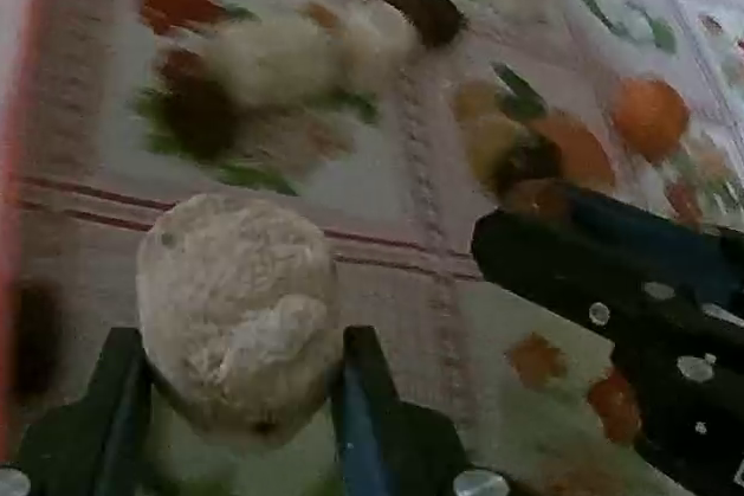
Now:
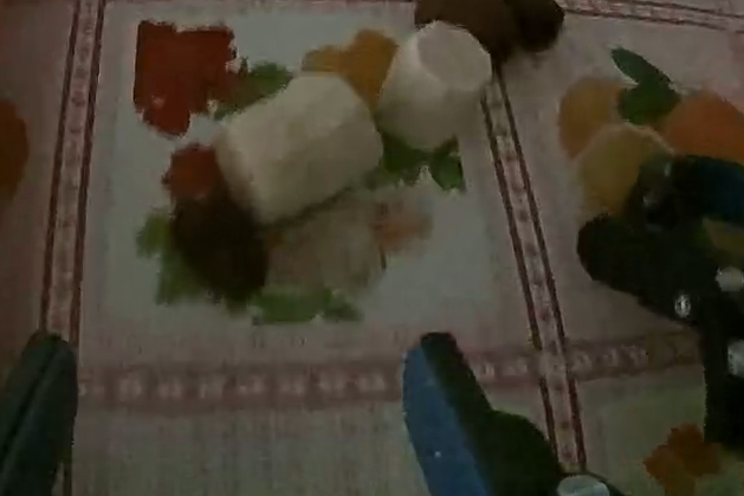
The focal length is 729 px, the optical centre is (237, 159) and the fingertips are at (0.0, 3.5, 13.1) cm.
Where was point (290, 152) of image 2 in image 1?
[268, 55]
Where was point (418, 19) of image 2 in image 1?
out of view
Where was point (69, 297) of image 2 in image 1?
[74, 134]
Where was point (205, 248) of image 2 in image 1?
[183, 120]
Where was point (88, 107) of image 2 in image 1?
[96, 3]
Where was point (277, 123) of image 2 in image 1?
[261, 34]
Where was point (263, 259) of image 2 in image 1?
[228, 137]
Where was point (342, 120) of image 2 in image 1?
[313, 44]
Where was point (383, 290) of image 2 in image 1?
[315, 180]
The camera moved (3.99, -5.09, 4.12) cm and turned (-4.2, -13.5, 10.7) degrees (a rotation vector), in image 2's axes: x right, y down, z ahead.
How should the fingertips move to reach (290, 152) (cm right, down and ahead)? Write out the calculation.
Match in image 1: (268, 55)
Lens distortion: small
Without the rotation = (268, 55) rotated by (4.2, 13.5, -10.7) degrees = (419, -26)
Parallax in y = -26 − 152 = -178 px
Pixels from centre = -26 − 159 = -185 px
Depth = (focal length × move down − pixels from centre × move ahead) / parallax = (729 × (-5.09) − (-185) × 4.12) / (-178) = (-3710.61 − (-762.2)) / (-178) = -2948.41 / (-178) = 16.6 cm
Right of the camera = (x − centre x) × depth / focal length = (290 − 237) × 16.6 / 729 = 1.2 cm
Down from the camera = (y − centre y) × depth / focal length = (152 − 159) × 16.6 / 729 = -0.2 cm
Offset = (right, down, depth) − fingertips = (1.2, -0.2, 16.6) − (0.0, 3.5, 13.1) = (1.2, -3.7, 3.5) cm
Is that point where the fingertips would close? no
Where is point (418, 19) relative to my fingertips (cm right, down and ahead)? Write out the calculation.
Match in image 1: out of view, so can't triangulate
Depth by eye ≈ 20.6 cm
Right of the camera ≈ 5.3 cm
Down from the camera ≈ -4.1 cm
Offset = (right, down, depth) − fingertips = (5.3, -4.1, 20.6) − (0.0, 3.5, 13.1) = (5.3, -7.6, 7.5) cm
Is that point where the fingertips would close? no
